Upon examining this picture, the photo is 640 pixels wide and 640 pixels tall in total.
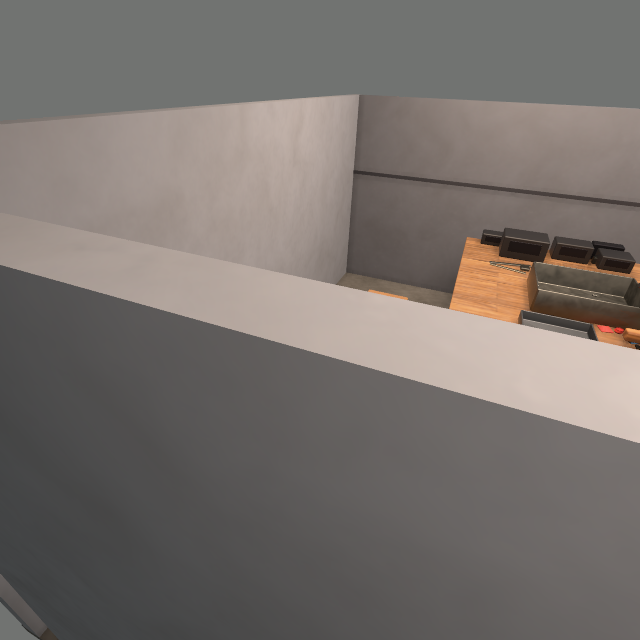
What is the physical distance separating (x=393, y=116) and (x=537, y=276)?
1.870 metres

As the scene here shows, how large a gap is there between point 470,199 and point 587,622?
3586mm

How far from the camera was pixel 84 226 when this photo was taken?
1.228 metres

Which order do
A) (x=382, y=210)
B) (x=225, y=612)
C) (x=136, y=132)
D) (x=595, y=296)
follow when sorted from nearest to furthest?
1. (x=225, y=612)
2. (x=136, y=132)
3. (x=595, y=296)
4. (x=382, y=210)

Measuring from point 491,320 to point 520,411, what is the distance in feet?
0.258

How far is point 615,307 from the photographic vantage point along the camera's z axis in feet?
6.493

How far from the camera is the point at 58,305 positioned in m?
0.282

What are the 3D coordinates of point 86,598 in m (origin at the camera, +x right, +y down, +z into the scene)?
(-0.494, 0.589, 0.803)

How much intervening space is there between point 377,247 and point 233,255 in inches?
86.26

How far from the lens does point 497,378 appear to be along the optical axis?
193 millimetres

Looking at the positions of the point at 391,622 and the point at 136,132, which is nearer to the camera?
the point at 391,622

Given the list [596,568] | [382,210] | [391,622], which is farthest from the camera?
[382,210]

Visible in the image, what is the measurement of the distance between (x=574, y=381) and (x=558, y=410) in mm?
28

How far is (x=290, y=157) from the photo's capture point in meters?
2.410

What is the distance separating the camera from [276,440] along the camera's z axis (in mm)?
260

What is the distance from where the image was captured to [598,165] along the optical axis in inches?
114.74

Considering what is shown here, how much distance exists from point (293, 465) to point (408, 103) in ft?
11.770

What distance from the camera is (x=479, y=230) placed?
3474 mm

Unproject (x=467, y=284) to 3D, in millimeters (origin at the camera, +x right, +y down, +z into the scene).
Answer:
(939, -226, 2416)

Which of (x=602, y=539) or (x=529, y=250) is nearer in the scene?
(x=602, y=539)

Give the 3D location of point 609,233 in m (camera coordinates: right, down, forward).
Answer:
(2.366, -0.707, 3.102)

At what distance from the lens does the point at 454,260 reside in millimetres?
3697

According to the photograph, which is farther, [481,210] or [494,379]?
[481,210]
